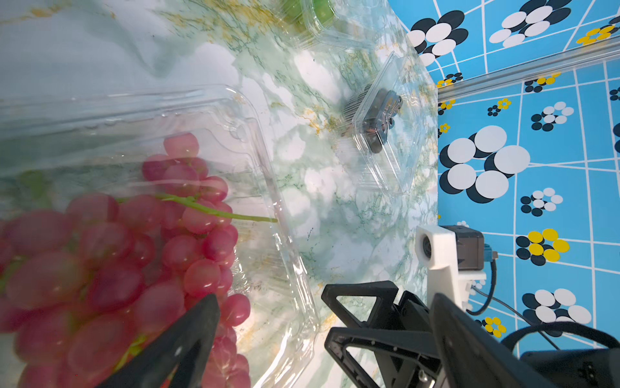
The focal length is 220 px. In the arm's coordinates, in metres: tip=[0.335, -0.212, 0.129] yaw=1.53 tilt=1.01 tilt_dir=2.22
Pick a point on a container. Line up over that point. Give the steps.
Container: pixel (76, 147)
Going straight down, the gripper lands at: (206, 262)
Gap right in the image ≈ -0.072 m
Gap up in the image ≈ 0.071 m
Image right, in the arm's axes = (cos(yaw), sin(yaw)) = (cos(1.53), sin(1.53)) = (0.041, 0.999)
Image up, in the arm's axes = (-sin(yaw), cos(yaw)) = (-0.999, 0.041)
Move = gap right × image right + gap up × image up = -0.072 × (0.041, 0.999) + 0.071 × (-0.999, 0.041) = (-0.074, -0.069) m
Goal = tip + move = (0.335, -0.212) + (-0.074, -0.069) = (0.261, -0.281) m
Distance to move = √((-0.074)² + (-0.069)²) = 0.101 m
Lined up already (within 0.02 m)? 0.101 ≥ 0.02, so no
